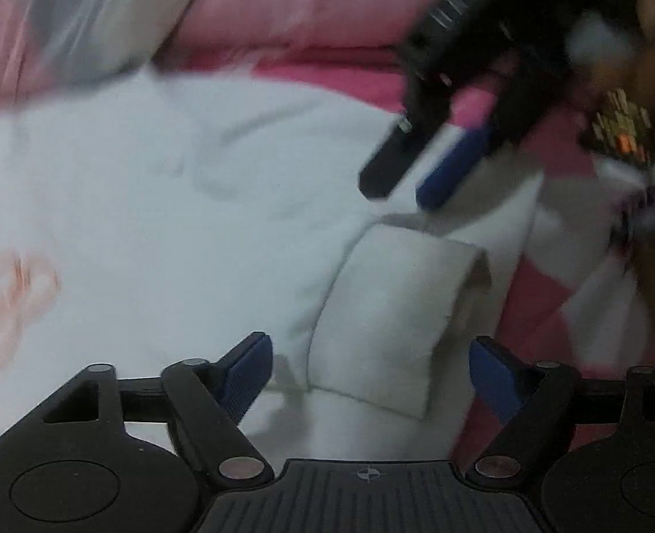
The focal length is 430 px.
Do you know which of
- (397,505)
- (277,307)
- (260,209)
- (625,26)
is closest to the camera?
(397,505)

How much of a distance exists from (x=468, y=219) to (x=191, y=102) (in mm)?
230

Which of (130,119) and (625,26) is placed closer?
(625,26)

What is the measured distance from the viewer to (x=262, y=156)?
0.27 m

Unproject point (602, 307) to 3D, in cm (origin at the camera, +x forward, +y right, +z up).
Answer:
(19.7, 14.5, -2.4)

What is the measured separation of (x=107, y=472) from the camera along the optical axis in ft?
0.19

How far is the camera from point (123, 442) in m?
0.07

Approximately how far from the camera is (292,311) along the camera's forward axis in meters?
0.20

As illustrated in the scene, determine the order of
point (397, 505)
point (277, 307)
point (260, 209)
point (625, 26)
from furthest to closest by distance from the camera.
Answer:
point (260, 209), point (277, 307), point (625, 26), point (397, 505)

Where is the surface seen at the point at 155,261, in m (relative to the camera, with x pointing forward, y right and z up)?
(0.236, -0.099, 0.002)

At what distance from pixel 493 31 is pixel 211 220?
180 millimetres

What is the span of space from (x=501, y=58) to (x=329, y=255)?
12.5 centimetres

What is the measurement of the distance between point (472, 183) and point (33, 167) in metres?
0.36

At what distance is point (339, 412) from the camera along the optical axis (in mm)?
175

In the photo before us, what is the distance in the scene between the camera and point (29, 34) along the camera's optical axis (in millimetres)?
296

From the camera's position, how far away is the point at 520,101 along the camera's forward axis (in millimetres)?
191

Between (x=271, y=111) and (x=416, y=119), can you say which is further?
(x=271, y=111)

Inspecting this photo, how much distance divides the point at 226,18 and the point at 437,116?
243 millimetres

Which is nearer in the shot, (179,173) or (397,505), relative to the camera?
(397,505)

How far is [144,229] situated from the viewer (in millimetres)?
251

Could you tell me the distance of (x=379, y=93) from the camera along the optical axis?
1.024 feet

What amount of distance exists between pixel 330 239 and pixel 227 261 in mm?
56

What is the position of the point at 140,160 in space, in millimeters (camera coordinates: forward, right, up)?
(287, -137, 74)
